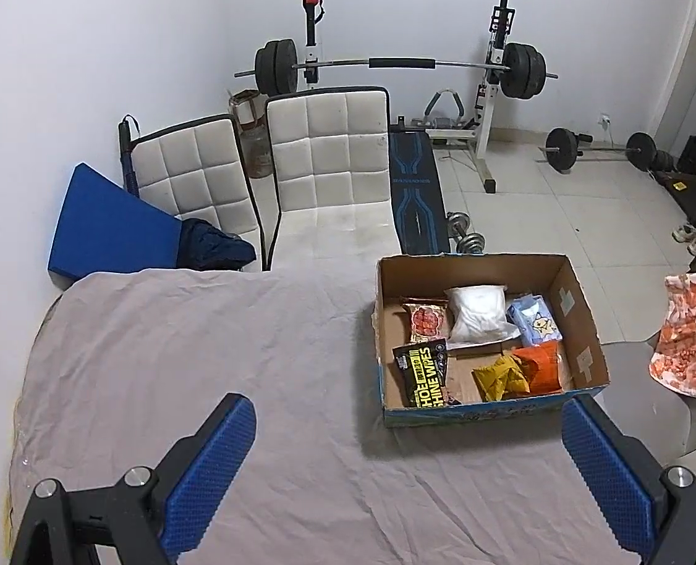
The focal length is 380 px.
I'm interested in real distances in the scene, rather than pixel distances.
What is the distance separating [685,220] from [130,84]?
3068 mm

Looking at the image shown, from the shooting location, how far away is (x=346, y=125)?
1.119 meters

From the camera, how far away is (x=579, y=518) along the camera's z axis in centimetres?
39.8

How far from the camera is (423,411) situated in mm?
451

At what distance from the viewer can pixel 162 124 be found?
3.989 ft

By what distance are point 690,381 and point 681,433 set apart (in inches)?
5.99

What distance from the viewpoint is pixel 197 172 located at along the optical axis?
1.109 m

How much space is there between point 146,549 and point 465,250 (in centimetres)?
167.3

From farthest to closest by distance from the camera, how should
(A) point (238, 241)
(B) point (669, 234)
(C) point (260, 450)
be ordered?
(B) point (669, 234) > (A) point (238, 241) > (C) point (260, 450)

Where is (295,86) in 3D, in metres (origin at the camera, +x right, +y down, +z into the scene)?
(-0.303, -1.006, 1.763)

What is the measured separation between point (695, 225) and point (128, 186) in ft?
9.868

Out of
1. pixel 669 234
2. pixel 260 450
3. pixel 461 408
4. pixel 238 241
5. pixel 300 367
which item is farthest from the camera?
pixel 669 234

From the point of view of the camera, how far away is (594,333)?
1.583 ft

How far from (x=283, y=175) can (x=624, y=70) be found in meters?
2.316

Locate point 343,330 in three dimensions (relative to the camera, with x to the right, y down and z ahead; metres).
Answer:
(-0.009, 0.082, 0.646)

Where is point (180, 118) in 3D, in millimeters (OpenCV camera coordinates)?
(-707, -659, 1347)

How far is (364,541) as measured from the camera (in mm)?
428

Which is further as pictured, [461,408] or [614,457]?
[461,408]

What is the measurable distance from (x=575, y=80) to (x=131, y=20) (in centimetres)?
242.0

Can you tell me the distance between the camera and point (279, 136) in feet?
3.715

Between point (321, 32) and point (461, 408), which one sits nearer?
point (461, 408)

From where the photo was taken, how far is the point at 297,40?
176.0 cm

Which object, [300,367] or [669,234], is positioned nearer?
[300,367]
